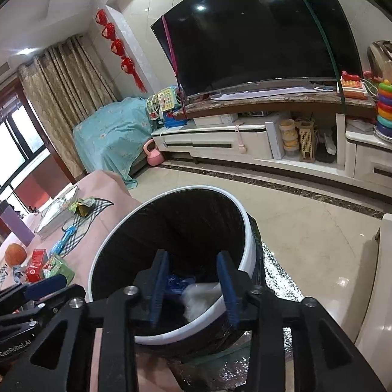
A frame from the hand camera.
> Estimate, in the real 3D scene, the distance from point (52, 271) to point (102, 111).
approx 2183 millimeters
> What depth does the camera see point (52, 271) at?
It's about 226 millimeters away.
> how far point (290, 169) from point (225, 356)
It comes to 874 millimeters.
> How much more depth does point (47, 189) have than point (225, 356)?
My estimate is 2688 millimeters.
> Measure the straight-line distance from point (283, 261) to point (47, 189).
Looks like 4160 millimeters.
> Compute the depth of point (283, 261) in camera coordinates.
It's 605 millimeters away.
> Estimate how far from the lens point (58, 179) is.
I'd say 3089 millimeters.
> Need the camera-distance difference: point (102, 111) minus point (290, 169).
Around 996 millimeters deeper.
